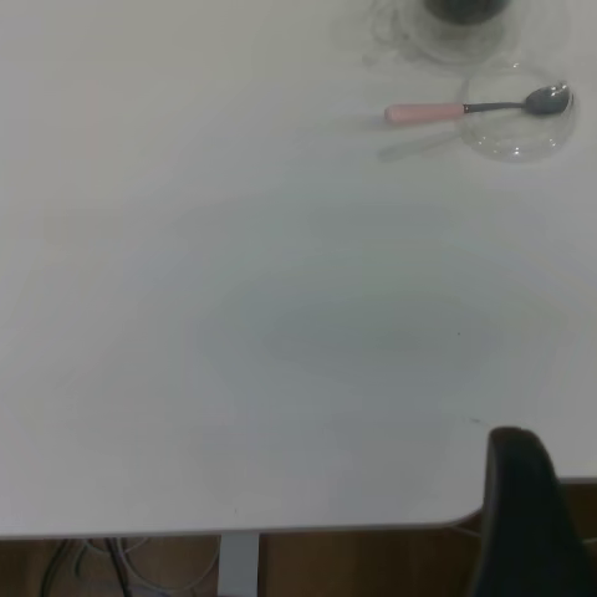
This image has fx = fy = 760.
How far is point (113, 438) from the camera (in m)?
0.479
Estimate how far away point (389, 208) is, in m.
0.539
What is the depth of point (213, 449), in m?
0.474
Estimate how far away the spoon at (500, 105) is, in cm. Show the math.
Physical size ~ 13.4 cm
Opposite edges: (389, 121), (570, 96)
Apparent size = sqrt((570 - 389)**2 + (121 - 96)**2) = 183 px
Depth = focal length * physical size / apparent size = 760 * 13.4 / 183 = 55.7 cm
